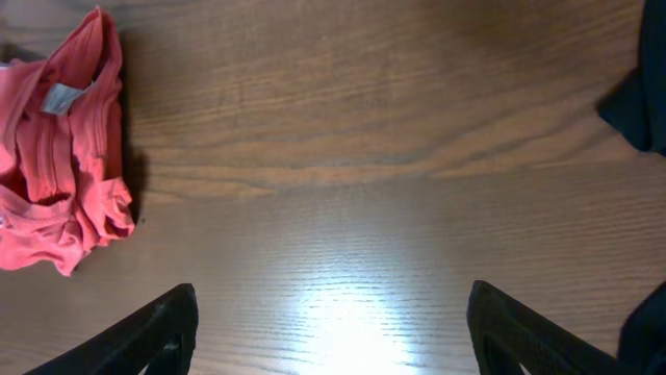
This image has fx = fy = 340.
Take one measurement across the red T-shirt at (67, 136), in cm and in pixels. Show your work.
Physical span ≈ 24.4 cm
Opposite edges: (67, 38), (67, 275)
Span in pixels = 275 - 38 = 237 px
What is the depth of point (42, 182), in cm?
31.0
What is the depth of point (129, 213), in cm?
35.0
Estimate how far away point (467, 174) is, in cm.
27.4
